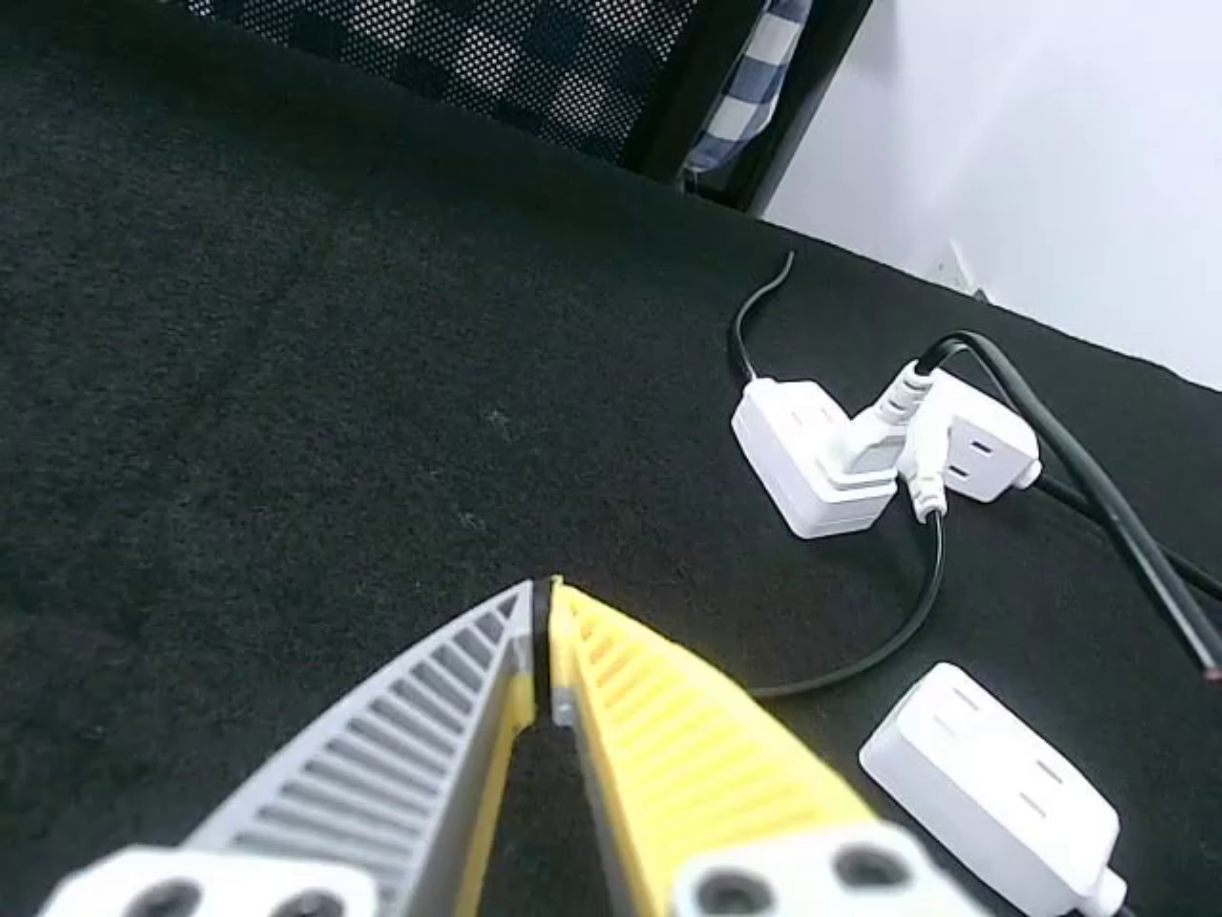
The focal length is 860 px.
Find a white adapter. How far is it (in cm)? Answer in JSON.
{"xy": [957, 759], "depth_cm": 18.7}
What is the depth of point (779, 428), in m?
0.25
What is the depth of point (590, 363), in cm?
27.4
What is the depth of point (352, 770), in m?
0.09
